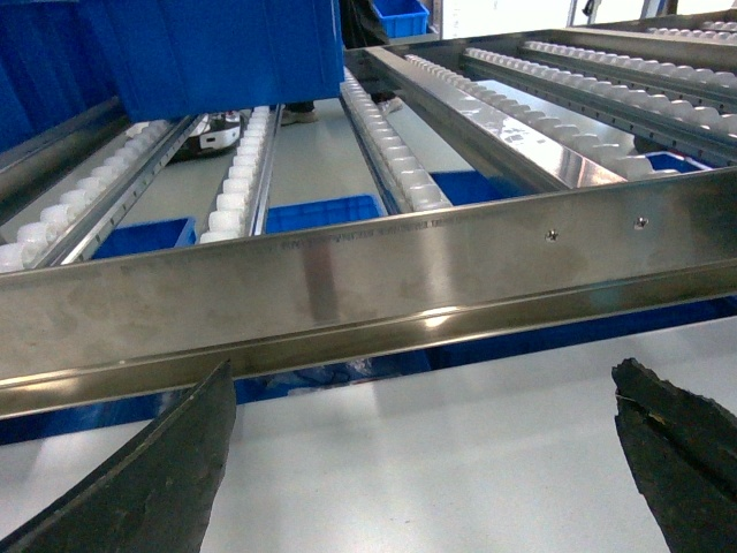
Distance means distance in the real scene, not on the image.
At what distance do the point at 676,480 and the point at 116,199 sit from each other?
49.6cm

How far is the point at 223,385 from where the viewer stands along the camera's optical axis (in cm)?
9.4

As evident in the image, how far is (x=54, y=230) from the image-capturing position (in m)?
0.355

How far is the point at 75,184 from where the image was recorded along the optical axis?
437mm

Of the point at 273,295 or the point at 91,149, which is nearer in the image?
the point at 273,295

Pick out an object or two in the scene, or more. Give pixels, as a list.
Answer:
- stainless-steel flow rack (347,289)

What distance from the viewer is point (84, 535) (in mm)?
63

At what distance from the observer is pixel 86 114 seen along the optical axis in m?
0.630

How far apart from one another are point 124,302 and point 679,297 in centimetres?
33.4

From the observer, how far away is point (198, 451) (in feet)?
0.273

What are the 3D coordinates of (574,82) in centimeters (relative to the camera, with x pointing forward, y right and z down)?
(70.4, 29.6, -31.1)

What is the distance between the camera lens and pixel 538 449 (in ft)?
1.081

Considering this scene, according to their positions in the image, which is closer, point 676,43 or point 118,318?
point 118,318

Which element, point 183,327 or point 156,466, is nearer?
point 156,466

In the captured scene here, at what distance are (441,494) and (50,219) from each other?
363 millimetres

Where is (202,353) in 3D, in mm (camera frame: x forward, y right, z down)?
(272, -103, 39)

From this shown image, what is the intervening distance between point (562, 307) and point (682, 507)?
22.2 cm

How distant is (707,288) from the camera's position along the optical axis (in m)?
0.303
